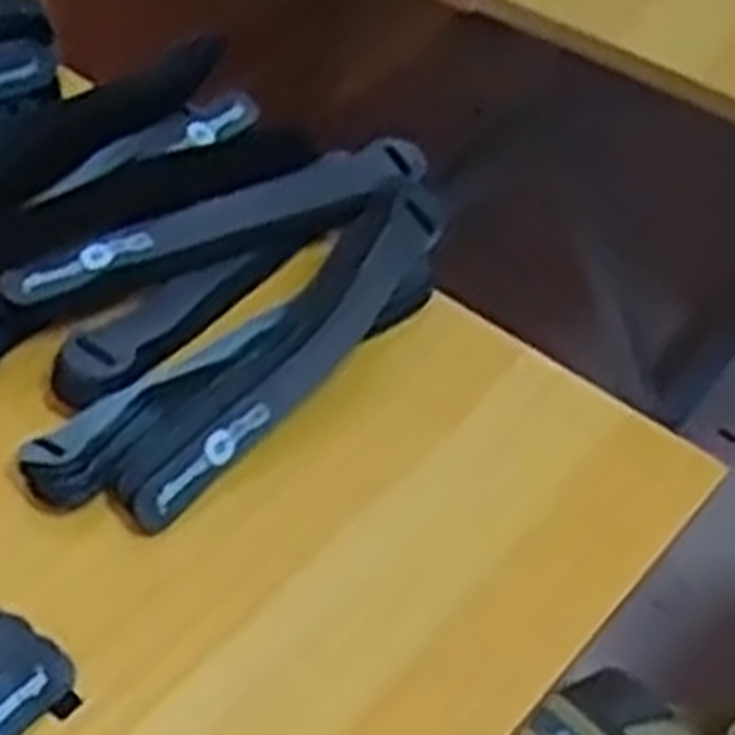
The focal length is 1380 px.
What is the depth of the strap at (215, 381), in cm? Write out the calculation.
Endpoints: (46, 504), (442, 218)
True size ≈ 19.5 cm
Apparent size = √((442 − 46)² + (504 − 218)²) = 488 px
Depth = focal length × true size / apparent size = 1380 × 19.5 / 488 = 55.1 cm
